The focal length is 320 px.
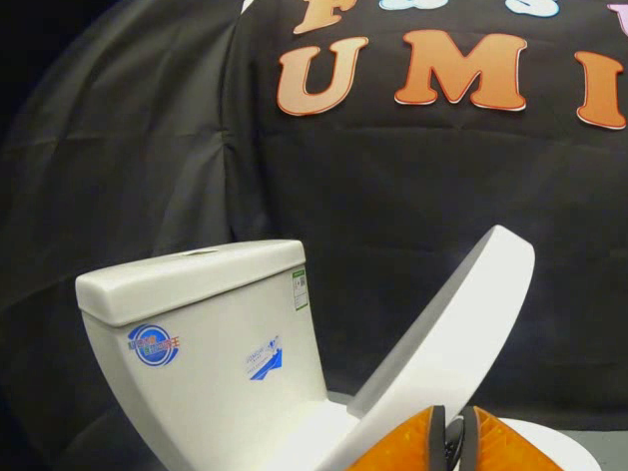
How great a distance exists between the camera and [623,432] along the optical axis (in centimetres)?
57.2

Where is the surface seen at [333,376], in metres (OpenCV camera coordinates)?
(0.042, 0.681, 1.268)

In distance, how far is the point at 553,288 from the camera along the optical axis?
80.0 cm

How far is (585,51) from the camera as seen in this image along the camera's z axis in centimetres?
61.6

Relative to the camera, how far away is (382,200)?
3.394ft

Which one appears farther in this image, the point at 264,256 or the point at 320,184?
the point at 320,184

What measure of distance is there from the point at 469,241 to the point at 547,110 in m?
0.56

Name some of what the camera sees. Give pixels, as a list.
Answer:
- white seat [547, 440]
- lid [452, 335]

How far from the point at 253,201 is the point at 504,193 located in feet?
3.06

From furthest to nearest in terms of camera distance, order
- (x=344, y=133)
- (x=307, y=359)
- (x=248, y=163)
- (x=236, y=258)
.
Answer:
(x=248, y=163) > (x=344, y=133) > (x=307, y=359) > (x=236, y=258)

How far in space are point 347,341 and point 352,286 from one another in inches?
10.48

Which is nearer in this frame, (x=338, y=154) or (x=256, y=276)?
(x=256, y=276)

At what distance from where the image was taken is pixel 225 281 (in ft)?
1.37

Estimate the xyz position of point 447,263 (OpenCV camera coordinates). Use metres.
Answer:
(0.427, 0.103, 0.964)

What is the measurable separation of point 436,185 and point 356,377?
0.93 meters

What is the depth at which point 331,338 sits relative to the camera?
1.23 m

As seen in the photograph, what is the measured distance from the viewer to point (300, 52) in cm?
109.6

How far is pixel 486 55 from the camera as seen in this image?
2.596ft
